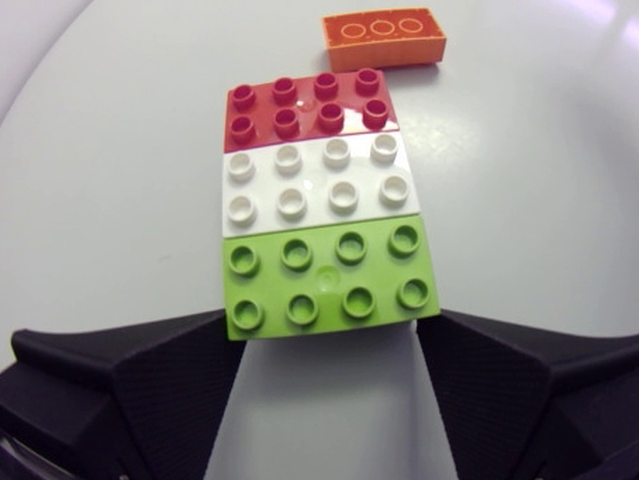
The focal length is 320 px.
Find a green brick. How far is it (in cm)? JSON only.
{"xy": [296, 272], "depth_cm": 9.8}
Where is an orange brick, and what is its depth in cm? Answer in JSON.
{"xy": [393, 37], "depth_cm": 14.8}
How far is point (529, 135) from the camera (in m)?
0.140
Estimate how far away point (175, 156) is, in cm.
16.0
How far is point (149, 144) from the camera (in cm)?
16.6
